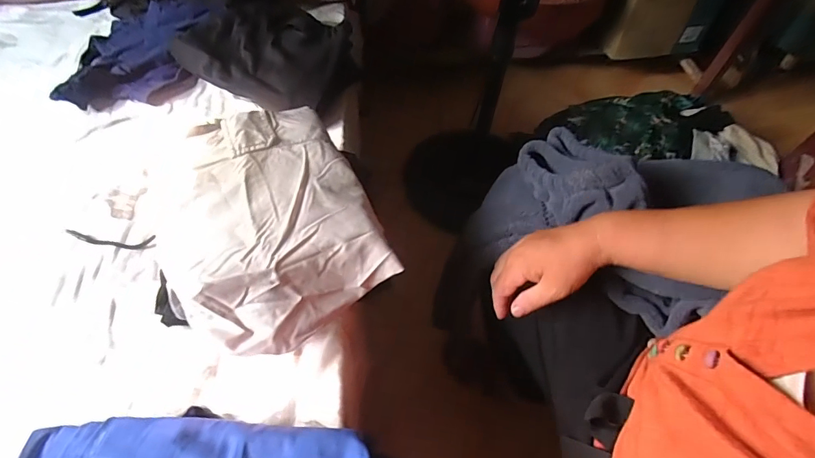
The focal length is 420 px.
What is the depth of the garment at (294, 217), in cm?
46.6
